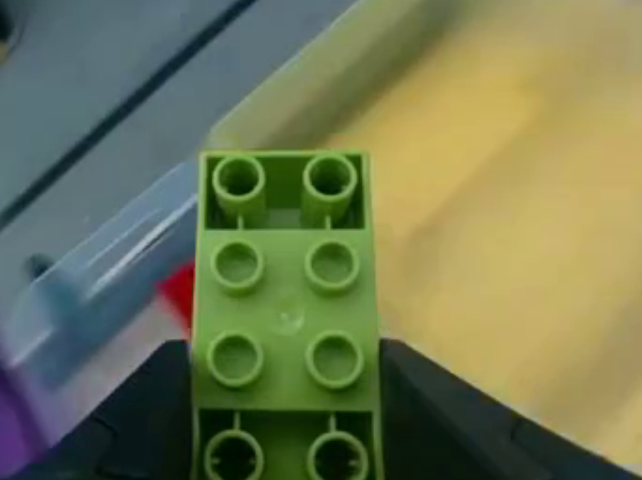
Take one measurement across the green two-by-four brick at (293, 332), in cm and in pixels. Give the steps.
Actual size ≈ 3.1 cm
Endpoints: (192, 332), (378, 332)
Size in the image = 378 - 192 = 186 px
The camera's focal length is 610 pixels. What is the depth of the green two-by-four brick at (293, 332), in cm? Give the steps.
Depth = focal length × actual size / size in the image = 610 × 3.1 / 186 = 10.2 cm
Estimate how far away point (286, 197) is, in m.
0.115
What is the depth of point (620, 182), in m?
0.307
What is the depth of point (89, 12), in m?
2.367
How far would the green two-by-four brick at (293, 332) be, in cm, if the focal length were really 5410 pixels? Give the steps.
Depth = focal length × actual size / size in the image = 5410 × 3.1 / 186 = 90.2 cm
